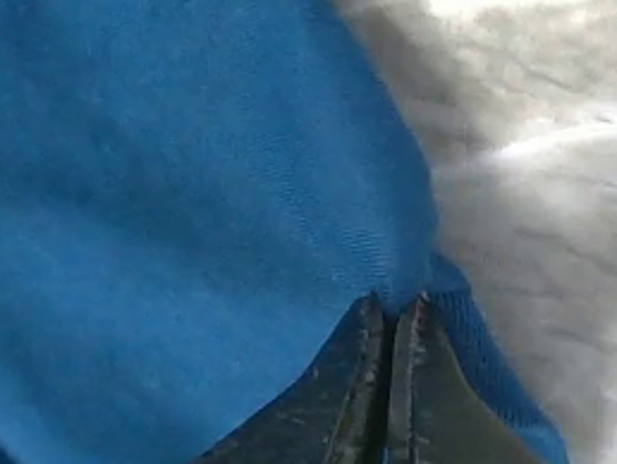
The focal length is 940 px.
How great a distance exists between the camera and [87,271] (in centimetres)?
18.2

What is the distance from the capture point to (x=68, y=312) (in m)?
0.188

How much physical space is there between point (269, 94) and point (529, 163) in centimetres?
4.3

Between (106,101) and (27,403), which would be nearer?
(106,101)

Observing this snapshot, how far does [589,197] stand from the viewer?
0.145 meters

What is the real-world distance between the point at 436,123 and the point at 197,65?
0.040 metres

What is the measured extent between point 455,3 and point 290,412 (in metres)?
0.069

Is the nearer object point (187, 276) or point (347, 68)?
point (347, 68)

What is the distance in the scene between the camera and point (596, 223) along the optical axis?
0.482 feet

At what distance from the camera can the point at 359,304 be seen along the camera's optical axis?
0.140 meters

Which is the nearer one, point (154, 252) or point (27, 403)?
point (154, 252)

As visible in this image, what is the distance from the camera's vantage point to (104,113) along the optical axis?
0.166 metres

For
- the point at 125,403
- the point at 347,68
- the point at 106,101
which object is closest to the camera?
the point at 347,68

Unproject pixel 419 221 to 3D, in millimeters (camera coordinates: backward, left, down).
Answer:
(-149, -18, -2)

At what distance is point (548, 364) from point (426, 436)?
81 millimetres

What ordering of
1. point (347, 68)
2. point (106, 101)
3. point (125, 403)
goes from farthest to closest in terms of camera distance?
point (125, 403), point (106, 101), point (347, 68)

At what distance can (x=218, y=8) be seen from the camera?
0.148 m

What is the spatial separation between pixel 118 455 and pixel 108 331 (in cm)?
2.9

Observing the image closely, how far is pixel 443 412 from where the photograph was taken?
96mm

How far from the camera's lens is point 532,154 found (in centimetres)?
14.5

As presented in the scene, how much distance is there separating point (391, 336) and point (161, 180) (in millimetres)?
60

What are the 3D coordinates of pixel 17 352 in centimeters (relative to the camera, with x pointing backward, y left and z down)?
(-19.4, 5.7, 2.4)

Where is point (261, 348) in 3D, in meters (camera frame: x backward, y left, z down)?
(-0.177, 0.008, 0.021)
